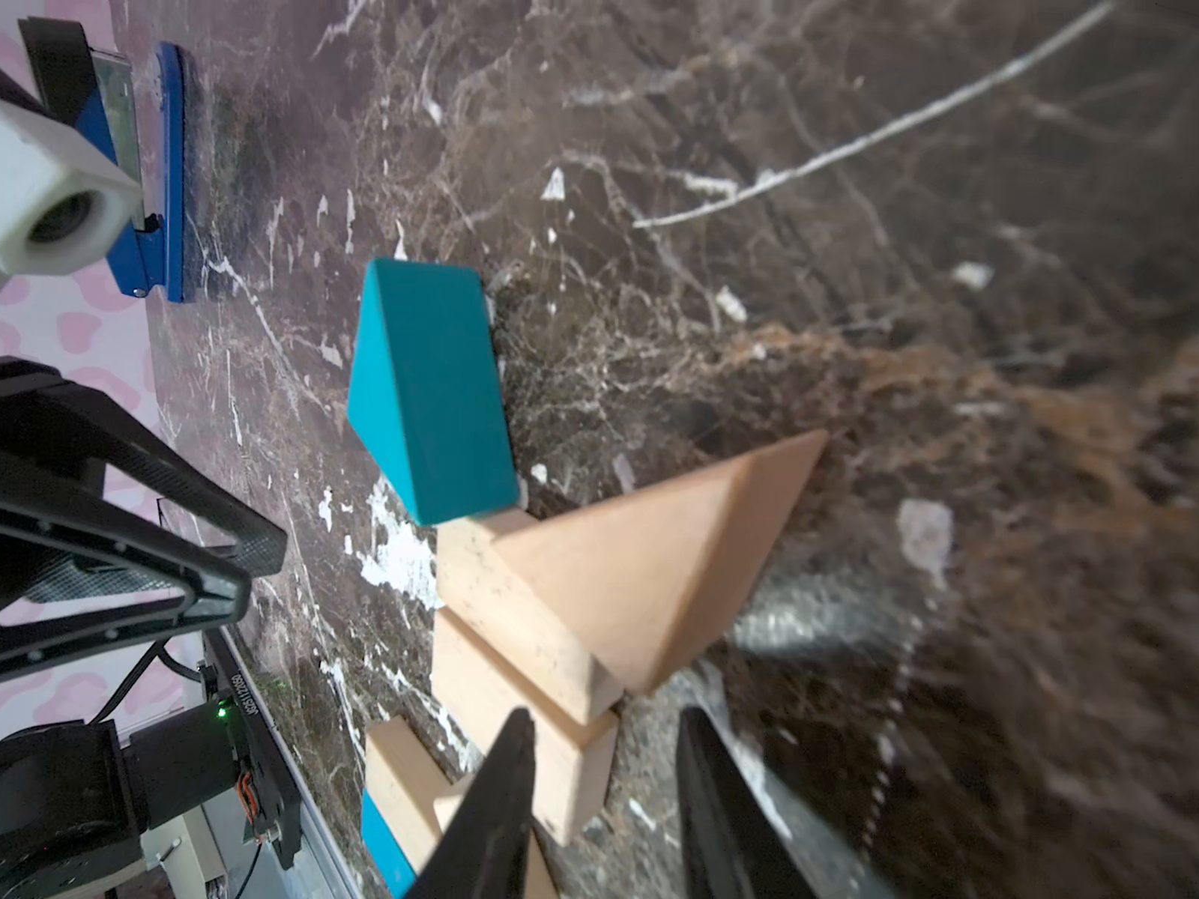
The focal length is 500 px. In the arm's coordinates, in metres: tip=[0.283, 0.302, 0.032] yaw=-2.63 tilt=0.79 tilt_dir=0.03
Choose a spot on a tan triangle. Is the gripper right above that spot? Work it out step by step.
Tan triangle: pixel (657, 560)
Where the gripper would land: (666, 691)
Offset right in the picture ≈ 0.019 m
Offset up in the picture ≈ 0.040 m
Picture right, in the arm's axes = (cos(yaw), sin(yaw)) = (cos(-2.63), sin(-2.63)) = (-0.872, -0.490)
Picture up, in the arm's axes = (-sin(yaw), cos(yaw)) = (0.490, -0.872)
Move = offset right · picture right + offset up · picture up = 0.019 · (-0.872, -0.490) + 0.040 · (0.490, -0.872) = (0.003, -0.044) m
New position = tip + move = (0.283, 0.302) + (0.003, -0.044) = (0.286, 0.258) m
Distance to move = √(0.003² + (-0.044)²) = 0.044 m
Lined up (within 0.02 m)? 0.044 ≥ 0.02, so no
